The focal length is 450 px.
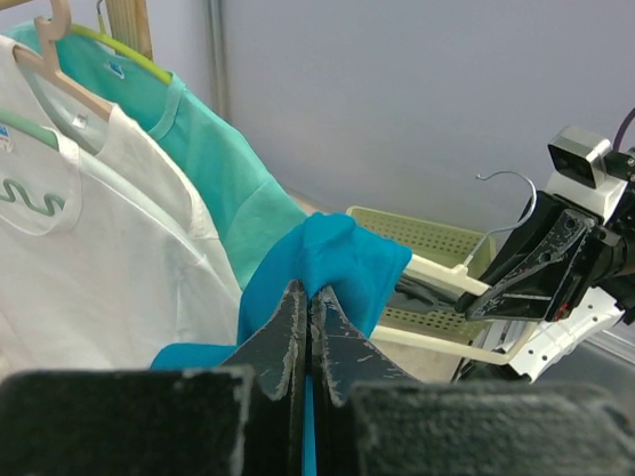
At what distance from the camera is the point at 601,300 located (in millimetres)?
645

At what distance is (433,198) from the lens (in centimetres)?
89.2

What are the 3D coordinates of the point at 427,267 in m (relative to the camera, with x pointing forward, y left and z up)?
(0.321, -0.079, -0.021)

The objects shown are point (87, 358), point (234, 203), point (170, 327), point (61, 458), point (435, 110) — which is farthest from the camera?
point (435, 110)

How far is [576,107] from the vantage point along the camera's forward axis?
665 mm

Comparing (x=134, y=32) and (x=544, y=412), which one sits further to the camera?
(x=134, y=32)

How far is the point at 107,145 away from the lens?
451 millimetres

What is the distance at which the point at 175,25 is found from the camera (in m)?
0.87

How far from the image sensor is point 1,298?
20.43 inches

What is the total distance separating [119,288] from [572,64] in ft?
2.18

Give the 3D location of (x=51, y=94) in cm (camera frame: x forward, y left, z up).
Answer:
(47.1, 28.6, 15.5)

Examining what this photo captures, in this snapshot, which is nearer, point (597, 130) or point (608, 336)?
point (597, 130)

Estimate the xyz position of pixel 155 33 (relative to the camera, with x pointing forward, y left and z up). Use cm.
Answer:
(84.0, 30.9, 39.1)

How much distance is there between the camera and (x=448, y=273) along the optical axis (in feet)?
1.11

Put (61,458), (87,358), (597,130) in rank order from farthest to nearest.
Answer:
(597,130) → (87,358) → (61,458)

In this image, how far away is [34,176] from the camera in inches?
15.99

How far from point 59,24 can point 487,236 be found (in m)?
0.75

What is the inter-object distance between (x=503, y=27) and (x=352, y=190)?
44.2cm

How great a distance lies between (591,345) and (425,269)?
692 millimetres

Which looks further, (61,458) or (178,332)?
(178,332)

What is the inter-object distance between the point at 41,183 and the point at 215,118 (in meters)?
0.17

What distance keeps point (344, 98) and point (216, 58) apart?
0.32 metres

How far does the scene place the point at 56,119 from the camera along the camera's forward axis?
1.606ft
